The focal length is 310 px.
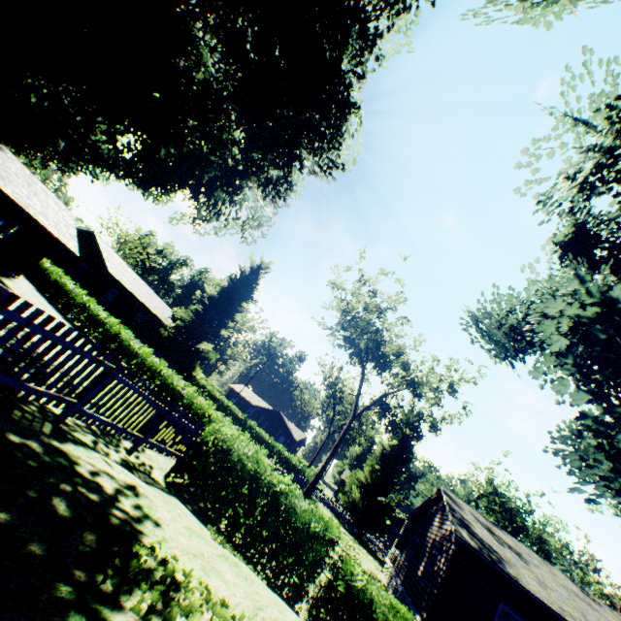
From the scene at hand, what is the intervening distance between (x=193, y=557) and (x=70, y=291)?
2618 cm

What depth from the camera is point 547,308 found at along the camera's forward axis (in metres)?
9.01

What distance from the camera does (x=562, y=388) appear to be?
9.34 meters

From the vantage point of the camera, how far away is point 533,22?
9492mm

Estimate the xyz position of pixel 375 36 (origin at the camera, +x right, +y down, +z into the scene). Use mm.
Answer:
(2775, -11615, 13156)

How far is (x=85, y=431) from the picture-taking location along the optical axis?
7086 mm

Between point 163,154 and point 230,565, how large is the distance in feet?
74.5

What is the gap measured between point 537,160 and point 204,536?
16.4 metres

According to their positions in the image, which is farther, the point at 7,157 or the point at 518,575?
the point at 7,157

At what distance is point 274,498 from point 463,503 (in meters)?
14.9

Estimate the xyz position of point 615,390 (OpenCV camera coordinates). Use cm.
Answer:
(911, 239, 927)

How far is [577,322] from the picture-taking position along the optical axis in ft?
32.8

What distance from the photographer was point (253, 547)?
8016mm

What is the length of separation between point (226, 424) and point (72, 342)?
13.6m

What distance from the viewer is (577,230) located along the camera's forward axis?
39.4 feet

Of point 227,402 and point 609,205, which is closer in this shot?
point 609,205

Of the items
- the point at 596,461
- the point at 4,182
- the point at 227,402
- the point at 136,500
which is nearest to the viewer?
the point at 136,500

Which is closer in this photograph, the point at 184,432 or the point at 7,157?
the point at 184,432

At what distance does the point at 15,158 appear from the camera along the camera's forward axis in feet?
69.4

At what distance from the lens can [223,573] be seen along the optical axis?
450cm

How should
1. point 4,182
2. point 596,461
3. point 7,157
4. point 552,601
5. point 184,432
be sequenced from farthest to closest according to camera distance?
1. point 7,157
2. point 4,182
3. point 552,601
4. point 596,461
5. point 184,432

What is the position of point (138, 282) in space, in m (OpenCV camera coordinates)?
(-20.90, -3.36, 37.69)

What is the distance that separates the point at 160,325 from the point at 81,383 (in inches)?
1457
